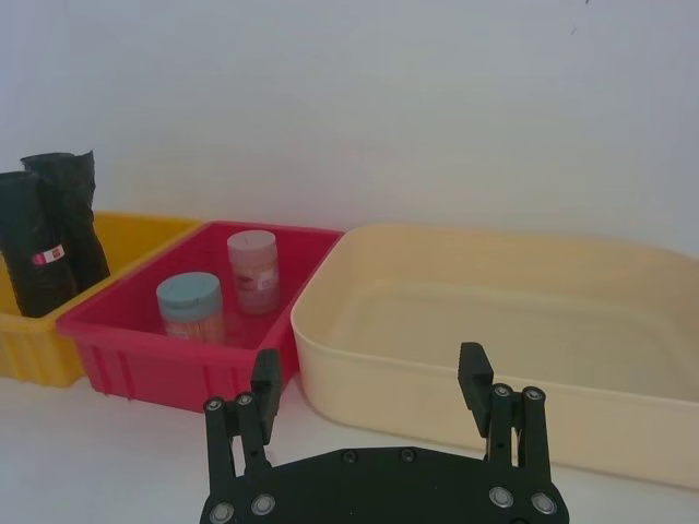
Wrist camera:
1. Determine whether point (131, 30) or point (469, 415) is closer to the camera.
point (469, 415)
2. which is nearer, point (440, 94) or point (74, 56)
point (440, 94)
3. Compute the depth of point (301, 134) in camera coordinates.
51.0 cm
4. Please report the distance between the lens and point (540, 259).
46.4 cm
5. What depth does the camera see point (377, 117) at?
47.6 cm
